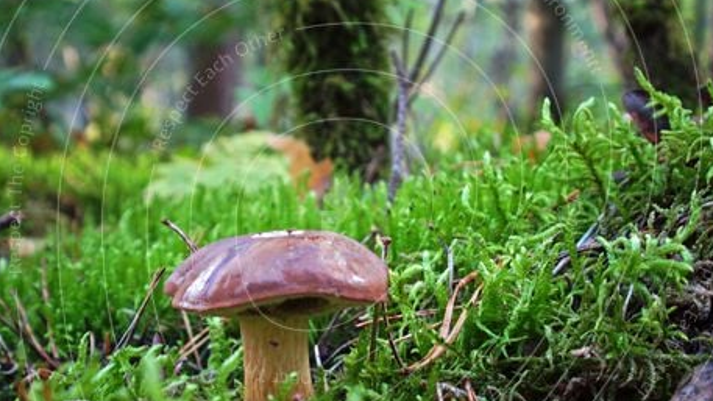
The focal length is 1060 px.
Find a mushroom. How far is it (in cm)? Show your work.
Pixel: (276, 297)
Edge pixels: (175, 308), (384, 266)
Span in pixels = sqrt((384 - 175)^2 + (308 - 266)^2) = 213 px
Physical span: about 7.7 cm
Depth = focal length * physical span / span in pixels = 1060 * 7.7 / 213 = 38.3 cm
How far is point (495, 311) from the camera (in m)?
0.443
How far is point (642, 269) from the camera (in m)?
0.423
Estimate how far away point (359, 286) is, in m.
0.376
